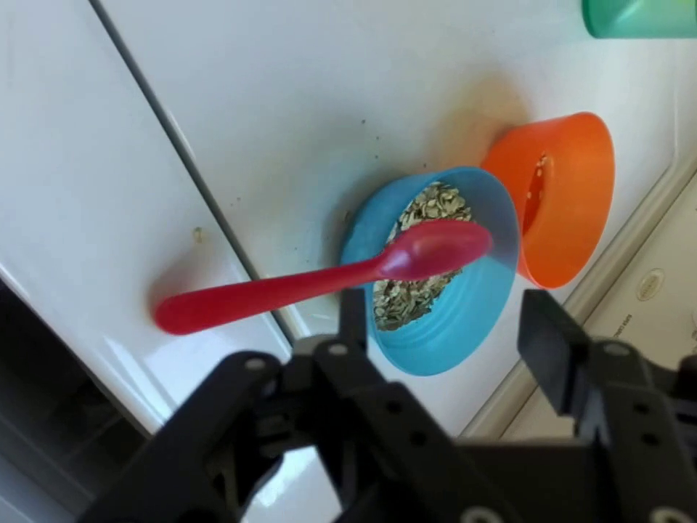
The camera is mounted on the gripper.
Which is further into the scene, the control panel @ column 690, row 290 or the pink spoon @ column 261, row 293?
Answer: control panel
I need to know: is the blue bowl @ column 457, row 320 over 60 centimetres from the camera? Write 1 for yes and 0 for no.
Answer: 0
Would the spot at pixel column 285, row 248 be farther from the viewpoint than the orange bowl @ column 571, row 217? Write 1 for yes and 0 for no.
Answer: 0
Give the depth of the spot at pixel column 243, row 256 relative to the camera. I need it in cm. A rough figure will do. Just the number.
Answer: 26
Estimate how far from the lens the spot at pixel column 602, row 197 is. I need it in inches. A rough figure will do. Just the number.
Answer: 15
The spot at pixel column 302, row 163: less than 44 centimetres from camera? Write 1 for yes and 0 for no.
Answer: 1
